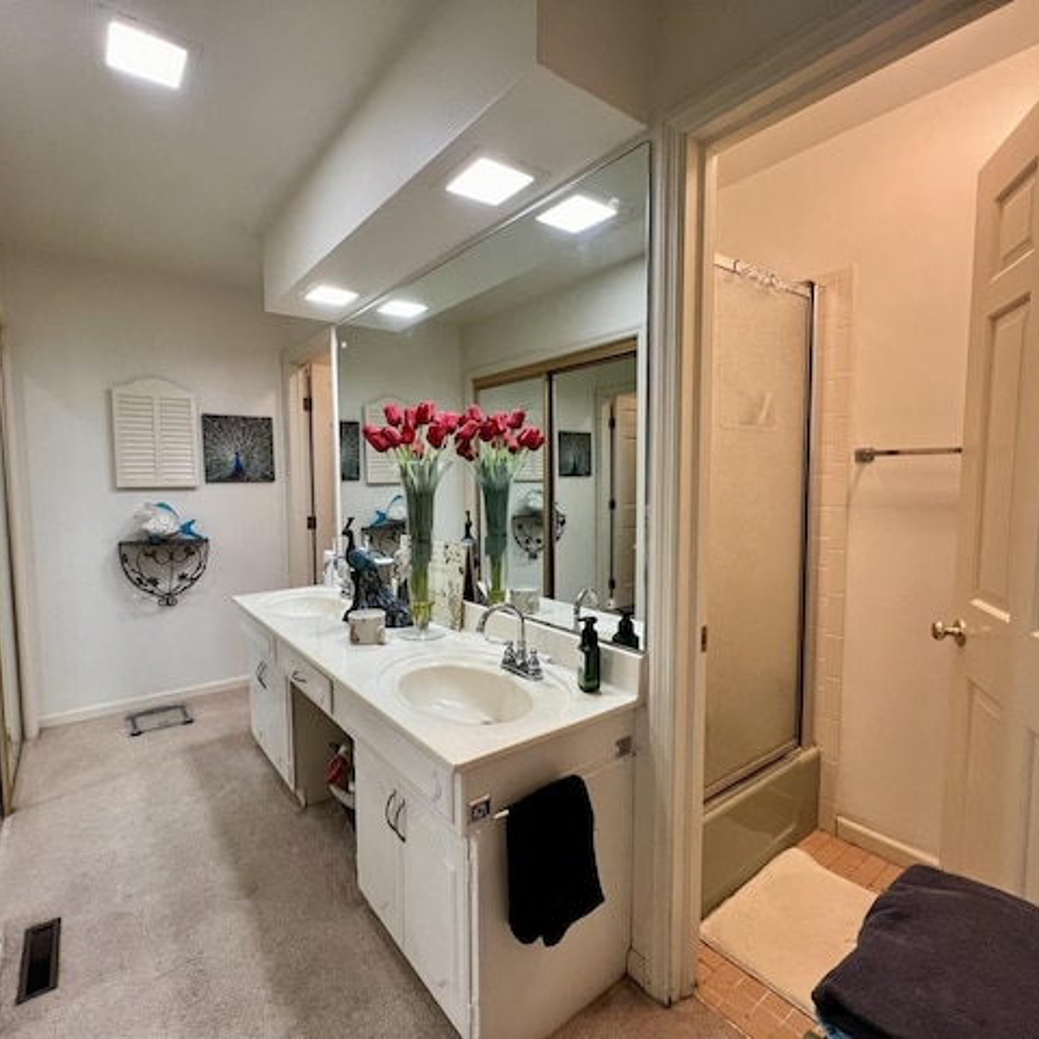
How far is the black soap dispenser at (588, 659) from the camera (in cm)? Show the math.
Edges: (589, 615), (589, 693)
Actual size ≈ 21.5 cm
Apparent size = 693 - 615 = 78 px
Focal length ≈ 560 px
Depth = focal length * actual size / apparent size = 560 * 21.5 / 78 = 154.4 cm
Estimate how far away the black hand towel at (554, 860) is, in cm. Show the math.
Edges: (542, 785), (560, 941)
Actual size ≈ 35.7 cm
Apparent size = sqrt((560 - 542)^2 + (941 - 785)^2) = 157 px
Depth = focal length * actual size / apparent size = 560 * 35.7 / 157 = 127.3 cm
